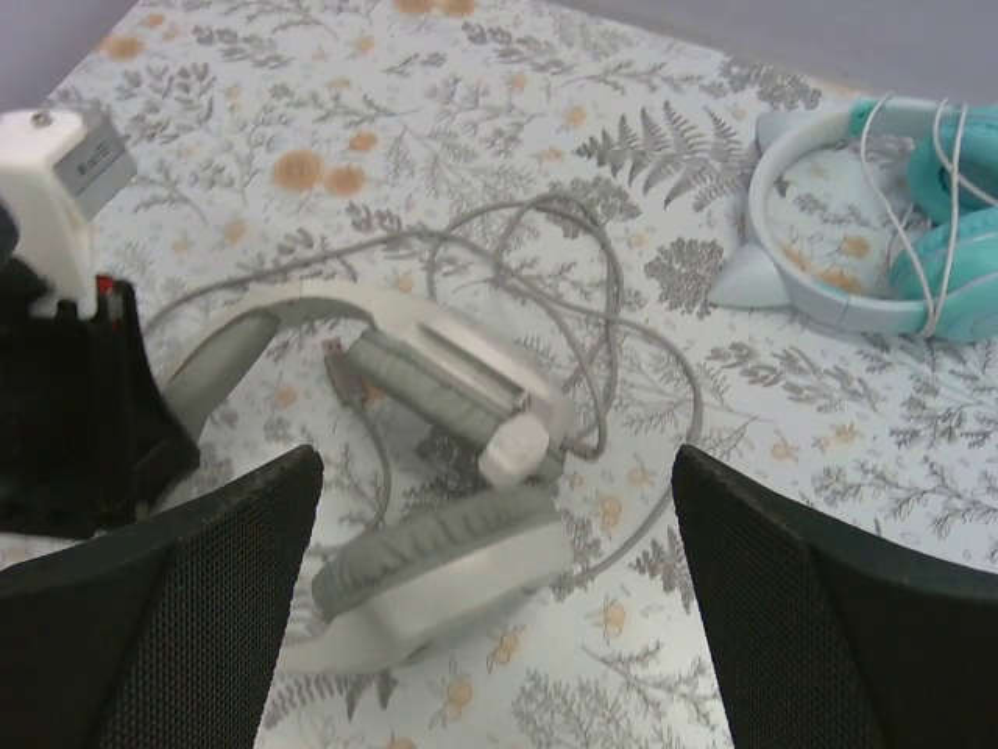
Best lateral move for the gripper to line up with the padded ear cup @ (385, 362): left.
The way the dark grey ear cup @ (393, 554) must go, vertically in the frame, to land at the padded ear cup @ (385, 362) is up.
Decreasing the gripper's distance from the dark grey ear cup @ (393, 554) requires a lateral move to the left.
